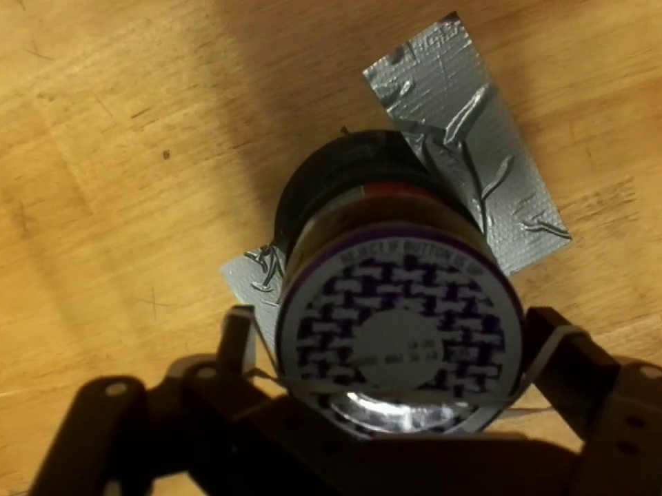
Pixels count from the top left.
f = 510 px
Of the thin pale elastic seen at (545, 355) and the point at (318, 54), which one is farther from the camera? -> Looks like the point at (318, 54).
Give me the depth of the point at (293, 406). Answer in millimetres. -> I'd estimate 95 mm.
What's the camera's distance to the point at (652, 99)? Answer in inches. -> Somewhere near 9.5 in.
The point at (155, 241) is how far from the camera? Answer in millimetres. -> 269 mm.
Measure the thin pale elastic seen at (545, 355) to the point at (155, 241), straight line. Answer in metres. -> Around 0.200 m, point to point.
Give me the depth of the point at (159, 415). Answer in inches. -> 4.2 in, roughly.
